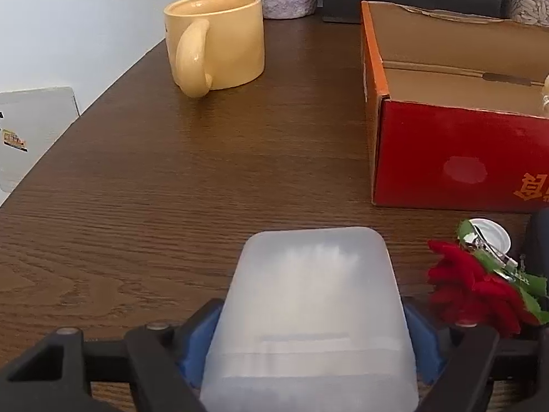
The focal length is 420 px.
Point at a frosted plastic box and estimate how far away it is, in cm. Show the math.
Position in the image: (309, 310)
Endpoints: (217, 327), (409, 329)
Apparent size = √((409 − 217)² + (329 − 327)²) = 192 px
Actual size ≈ 5.2 cm
Distance from the camera = focal length × actual size / apparent size = 420 × 5.2 / 192 = 11.4 cm
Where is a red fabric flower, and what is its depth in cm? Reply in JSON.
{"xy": [476, 294], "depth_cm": 15.1}
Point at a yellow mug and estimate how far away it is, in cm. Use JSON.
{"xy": [216, 46], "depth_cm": 34.3}
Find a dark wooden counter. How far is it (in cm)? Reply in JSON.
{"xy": [148, 188], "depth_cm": 26.3}
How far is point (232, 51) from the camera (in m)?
0.355
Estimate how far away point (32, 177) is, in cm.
27.4
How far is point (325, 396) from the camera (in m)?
0.088
